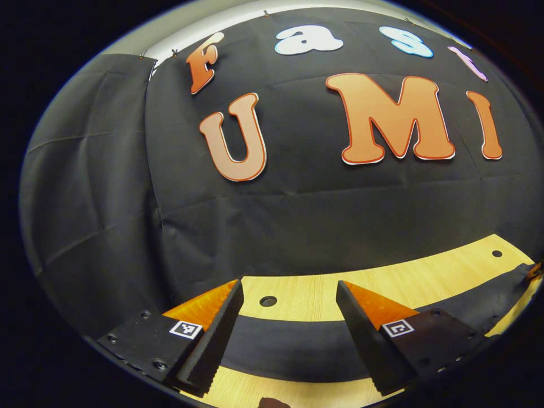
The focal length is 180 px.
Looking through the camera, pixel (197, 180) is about 72.8 centimetres away.
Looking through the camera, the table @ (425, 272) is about 42.2 centimetres away.
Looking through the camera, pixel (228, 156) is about 66.2 centimetres away.
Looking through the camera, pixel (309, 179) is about 56.2 centimetres away.
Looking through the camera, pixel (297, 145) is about 54.4 centimetres away.
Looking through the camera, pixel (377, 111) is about 41.5 centimetres away.
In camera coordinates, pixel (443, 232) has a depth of 42.6 centimetres.
